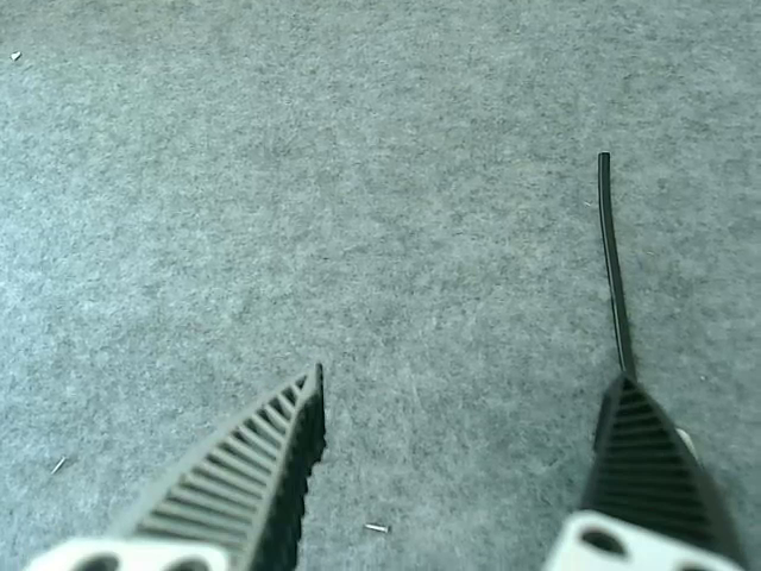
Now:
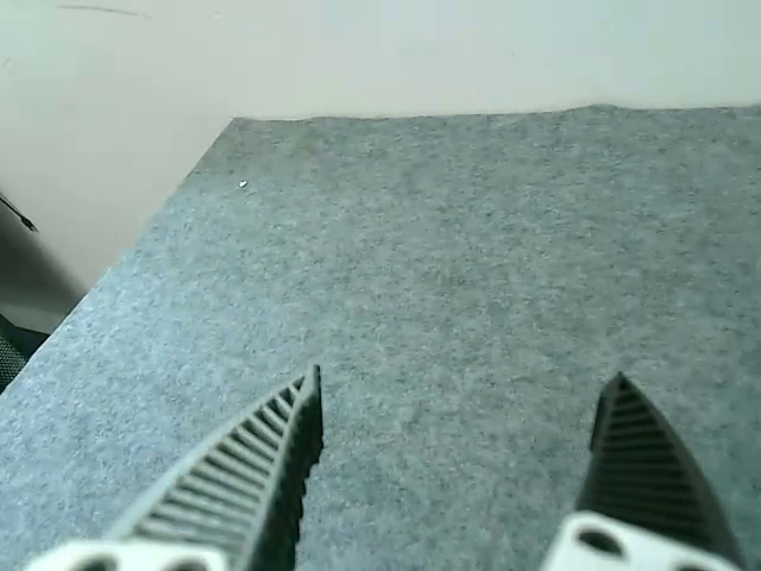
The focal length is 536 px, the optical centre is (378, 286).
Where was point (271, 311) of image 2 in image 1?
[69, 210]
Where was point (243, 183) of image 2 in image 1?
[16, 55]
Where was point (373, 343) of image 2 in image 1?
[195, 234]
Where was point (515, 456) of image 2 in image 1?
[353, 333]
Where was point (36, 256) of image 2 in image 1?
out of view
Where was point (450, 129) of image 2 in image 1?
out of view
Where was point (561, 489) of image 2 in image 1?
[399, 359]
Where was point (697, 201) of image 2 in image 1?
[527, 43]
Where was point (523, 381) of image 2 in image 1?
[359, 255]
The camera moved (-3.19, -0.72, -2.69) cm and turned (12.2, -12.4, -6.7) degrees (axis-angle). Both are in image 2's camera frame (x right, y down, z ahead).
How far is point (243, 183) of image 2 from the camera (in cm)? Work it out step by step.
In image 1: (16, 55)
Lens distortion: small
Corrected for the turn = (16, 55) rotated by (-12.2, 12.4, 6.7) degrees = (200, 170)
Disparity in x = 200 - 243 = -43 px
Pixels from centre = 200 - 378 = -178 px
Depth = (focal length * move right - pixels from centre * move ahead) / disparity = (536 * (-3.19) - (-178) * (-2.69)) / (-43) = (-1709.84 - 478.82) / (-43) = -2188.66 / (-43) = 50.9 cm
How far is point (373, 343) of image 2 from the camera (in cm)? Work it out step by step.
In image 1: (195, 234)
Lens distortion: small
Corrected for the turn = (195, 234) rotated by (-12.2, 12.4, 6.7) degrees = (318, 335)
Disparity in x = 318 - 373 = -55 px
Pixels from centre = 318 - 378 = -60 px
Depth = (focal length * move right - pixels from centre * move ahead) / disparity = (536 * (-3.19) - (-60) * (-2.69)) / (-55) = (-1709.84 - 161.4) / (-55) = -1871.24 / (-55) = 34.0 cm
